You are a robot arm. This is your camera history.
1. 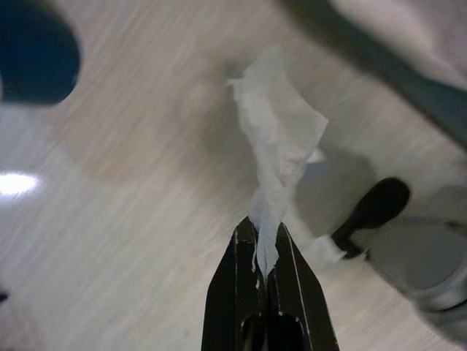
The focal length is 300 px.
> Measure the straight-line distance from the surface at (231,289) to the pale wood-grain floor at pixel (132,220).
596 millimeters
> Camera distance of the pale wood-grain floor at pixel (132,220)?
624 millimeters
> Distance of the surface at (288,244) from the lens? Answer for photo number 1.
85 millimeters
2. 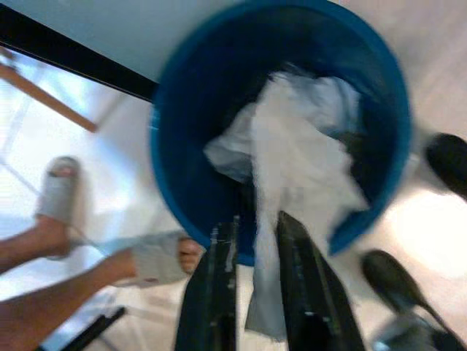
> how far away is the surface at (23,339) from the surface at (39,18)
486 millimeters
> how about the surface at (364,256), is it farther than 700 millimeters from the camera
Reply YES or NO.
NO
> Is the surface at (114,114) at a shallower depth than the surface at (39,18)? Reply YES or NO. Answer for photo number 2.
NO
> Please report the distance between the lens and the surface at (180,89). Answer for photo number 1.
587 millimeters
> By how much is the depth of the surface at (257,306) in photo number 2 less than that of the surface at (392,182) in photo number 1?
508 millimeters
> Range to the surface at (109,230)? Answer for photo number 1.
630 millimeters
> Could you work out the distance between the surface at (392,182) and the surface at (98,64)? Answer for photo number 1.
641 millimeters
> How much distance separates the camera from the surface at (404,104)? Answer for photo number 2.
262 millimeters
